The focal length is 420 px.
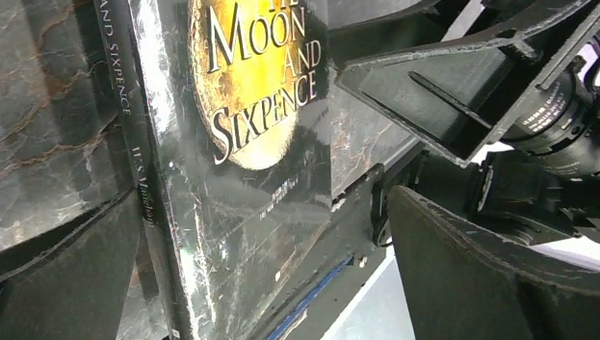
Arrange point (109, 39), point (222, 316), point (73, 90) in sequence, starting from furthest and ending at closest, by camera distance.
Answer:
point (222, 316)
point (73, 90)
point (109, 39)

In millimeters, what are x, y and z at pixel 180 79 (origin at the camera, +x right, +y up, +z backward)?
(-40, 30, -136)

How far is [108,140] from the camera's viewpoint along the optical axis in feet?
0.523

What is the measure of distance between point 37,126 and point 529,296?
5.81 inches

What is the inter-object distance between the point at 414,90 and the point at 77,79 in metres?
0.152

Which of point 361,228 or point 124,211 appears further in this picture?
point 361,228

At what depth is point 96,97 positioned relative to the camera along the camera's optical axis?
0.151 metres

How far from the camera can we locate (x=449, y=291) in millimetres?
104

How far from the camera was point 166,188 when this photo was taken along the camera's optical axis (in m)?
0.138

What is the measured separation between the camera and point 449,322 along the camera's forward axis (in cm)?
10.4

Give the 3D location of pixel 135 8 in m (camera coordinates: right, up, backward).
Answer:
(-0.048, 0.047, -0.116)

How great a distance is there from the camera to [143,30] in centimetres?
12.0

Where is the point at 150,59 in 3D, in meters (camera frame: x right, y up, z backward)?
(-0.046, 0.034, -0.124)

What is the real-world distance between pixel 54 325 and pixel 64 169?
0.079 meters

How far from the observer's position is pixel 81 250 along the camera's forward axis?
0.096m

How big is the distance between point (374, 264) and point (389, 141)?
0.126m

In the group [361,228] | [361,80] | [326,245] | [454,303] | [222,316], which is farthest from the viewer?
[361,228]

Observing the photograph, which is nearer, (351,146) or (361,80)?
(361,80)

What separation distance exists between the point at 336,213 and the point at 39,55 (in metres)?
0.253

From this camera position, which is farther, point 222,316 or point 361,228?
point 361,228

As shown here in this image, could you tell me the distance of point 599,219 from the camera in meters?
0.294

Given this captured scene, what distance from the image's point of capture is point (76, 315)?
0.094m

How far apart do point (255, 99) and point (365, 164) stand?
0.707ft
